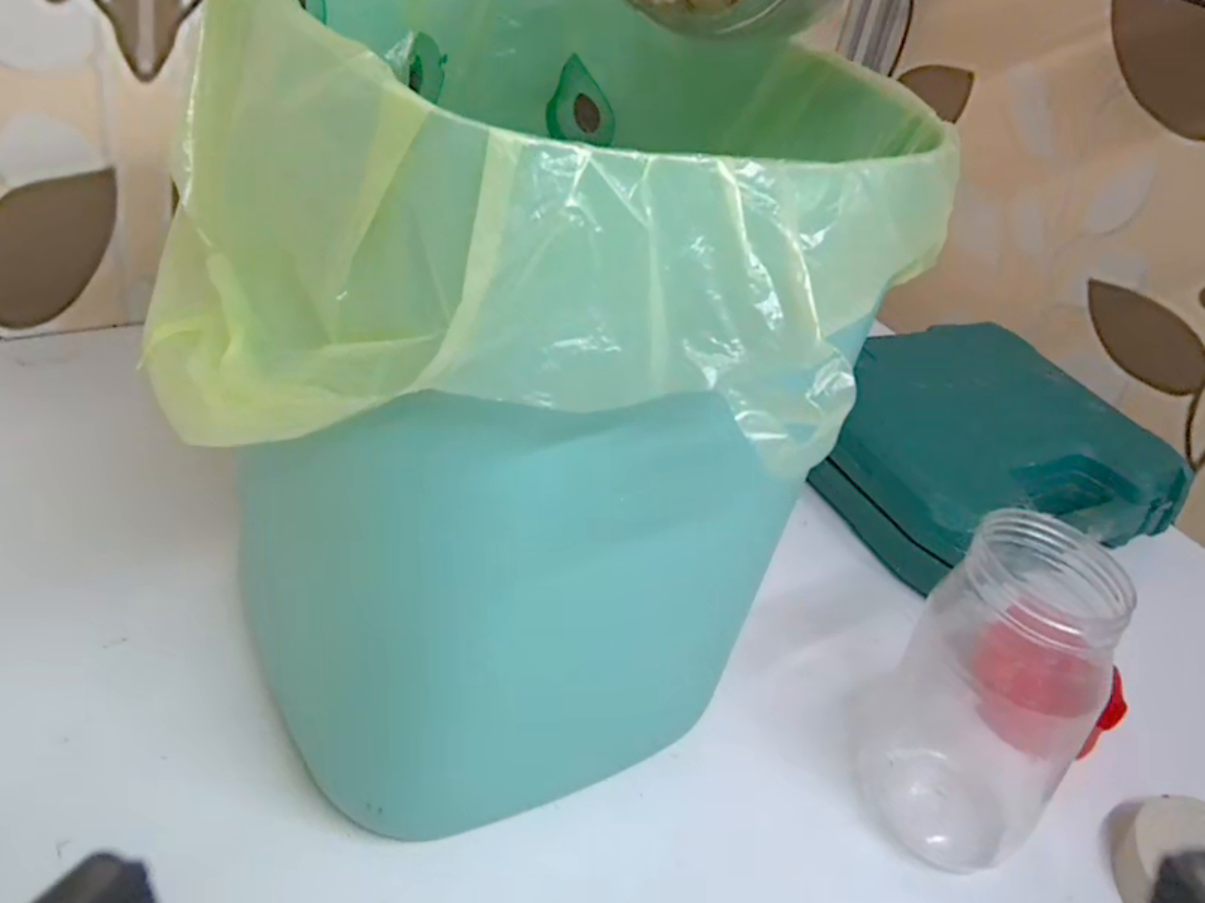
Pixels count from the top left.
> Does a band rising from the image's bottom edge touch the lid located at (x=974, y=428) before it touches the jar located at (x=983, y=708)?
No
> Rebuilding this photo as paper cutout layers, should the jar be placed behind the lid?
No
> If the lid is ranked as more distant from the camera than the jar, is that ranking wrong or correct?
Correct
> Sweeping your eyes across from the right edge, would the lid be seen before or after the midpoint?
Before
